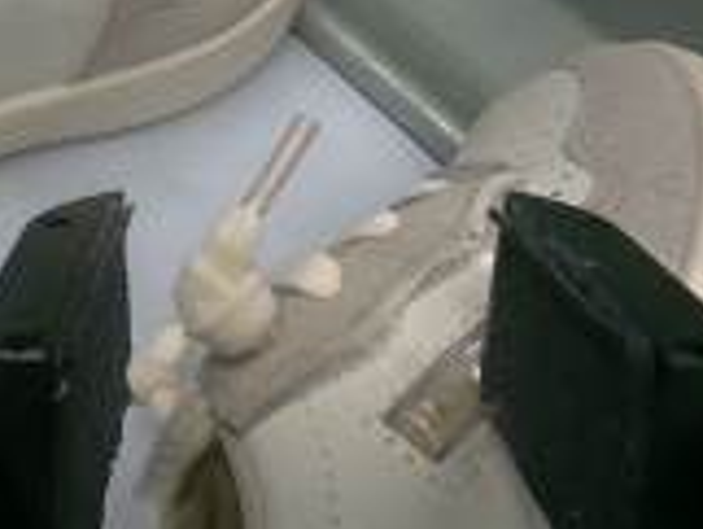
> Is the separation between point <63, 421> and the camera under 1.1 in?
No.
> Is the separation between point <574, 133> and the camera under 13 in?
Yes.
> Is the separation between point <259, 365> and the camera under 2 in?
No.
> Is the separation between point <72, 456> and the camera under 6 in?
Yes.
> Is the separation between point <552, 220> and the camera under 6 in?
Yes.
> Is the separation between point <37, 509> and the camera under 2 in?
No.
